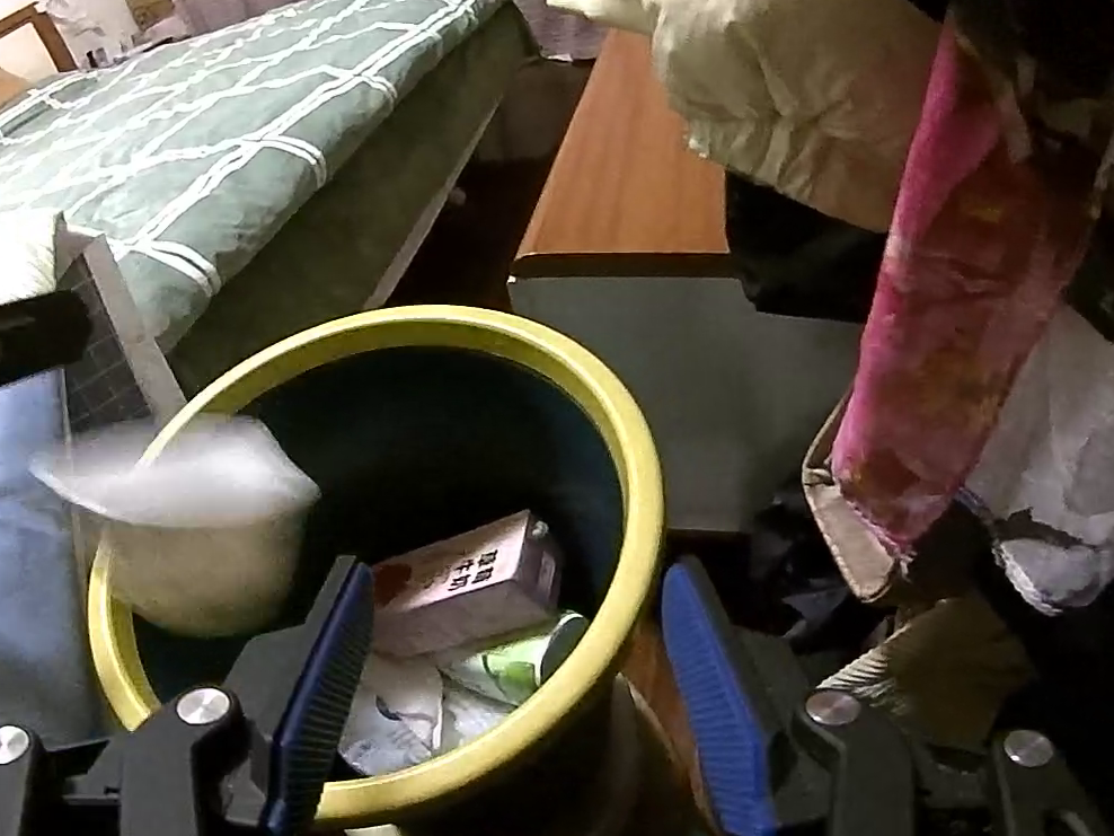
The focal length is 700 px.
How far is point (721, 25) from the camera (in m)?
0.160
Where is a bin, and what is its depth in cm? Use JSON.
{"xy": [636, 501], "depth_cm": 22.9}
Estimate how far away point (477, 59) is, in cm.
160.3
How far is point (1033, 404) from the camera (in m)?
0.132
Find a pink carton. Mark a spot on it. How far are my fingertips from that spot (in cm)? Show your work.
Where the fingertips would meet: at (521, 594), depth ~ 12.9 cm
Pink carton: at (467, 597), depth ~ 34.5 cm
Ahead = object depth - fingertip depth = 34.5 - 12.9 = 21.6 cm
Right of the fingertips ~ -2.6 cm
Down from the fingertips ~ 6.3 cm
Total distance = sqrt(ahead**2 + right**2 + down**2) = sqrt(21.6**2 + (-2.6)**2 + 6.3**2) = 22.6 cm
